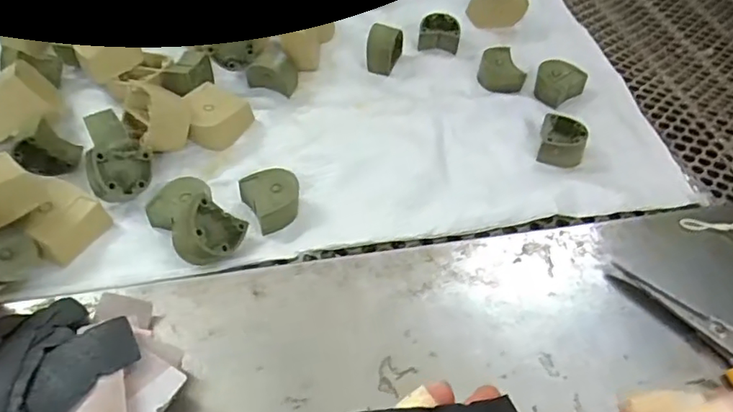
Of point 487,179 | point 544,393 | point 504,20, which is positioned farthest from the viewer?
point 504,20

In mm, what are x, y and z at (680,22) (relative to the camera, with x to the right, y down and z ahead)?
(389, -227, 674)

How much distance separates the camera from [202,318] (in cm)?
36.0

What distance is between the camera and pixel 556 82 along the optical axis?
54.5cm

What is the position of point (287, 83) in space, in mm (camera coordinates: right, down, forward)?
(-77, -119, 530)

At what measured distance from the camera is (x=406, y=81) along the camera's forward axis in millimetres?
557

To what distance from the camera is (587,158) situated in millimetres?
505

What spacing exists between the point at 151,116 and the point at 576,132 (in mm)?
372

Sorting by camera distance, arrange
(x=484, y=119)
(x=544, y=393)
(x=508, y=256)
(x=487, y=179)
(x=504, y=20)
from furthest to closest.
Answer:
(x=504, y=20)
(x=484, y=119)
(x=487, y=179)
(x=508, y=256)
(x=544, y=393)

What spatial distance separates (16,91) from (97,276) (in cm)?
18.9

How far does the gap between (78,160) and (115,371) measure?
9.13 inches

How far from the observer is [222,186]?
458mm

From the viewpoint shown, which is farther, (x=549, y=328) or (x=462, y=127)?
(x=462, y=127)

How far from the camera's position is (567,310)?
14.89 inches

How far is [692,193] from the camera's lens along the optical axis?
1.570 ft

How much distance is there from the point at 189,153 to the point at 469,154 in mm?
251

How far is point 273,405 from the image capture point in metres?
0.32

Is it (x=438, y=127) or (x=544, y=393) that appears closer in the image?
(x=544, y=393)

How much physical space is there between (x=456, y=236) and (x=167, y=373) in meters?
0.24

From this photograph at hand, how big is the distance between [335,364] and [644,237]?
10.52 inches

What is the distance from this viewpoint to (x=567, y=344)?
14.23 inches

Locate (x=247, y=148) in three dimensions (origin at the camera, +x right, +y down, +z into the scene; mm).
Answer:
(-107, -52, 489)

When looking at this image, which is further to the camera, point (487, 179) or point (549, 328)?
point (487, 179)
